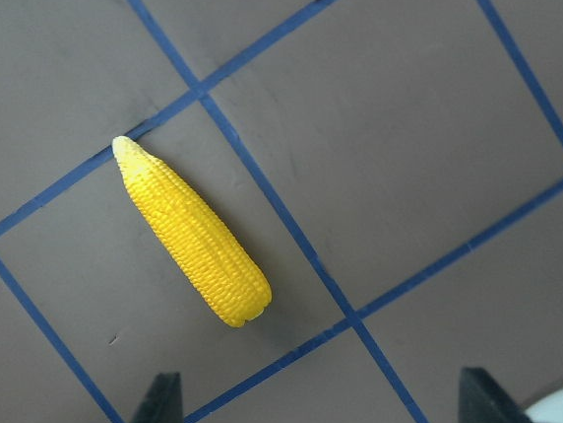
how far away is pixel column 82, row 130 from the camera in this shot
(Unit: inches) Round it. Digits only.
15
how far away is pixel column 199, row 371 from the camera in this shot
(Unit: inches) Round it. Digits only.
16
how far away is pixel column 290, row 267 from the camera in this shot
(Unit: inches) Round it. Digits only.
16
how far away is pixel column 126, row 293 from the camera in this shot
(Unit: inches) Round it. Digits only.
16
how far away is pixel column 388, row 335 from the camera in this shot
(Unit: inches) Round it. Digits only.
16
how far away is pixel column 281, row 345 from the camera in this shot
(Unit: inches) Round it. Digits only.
16
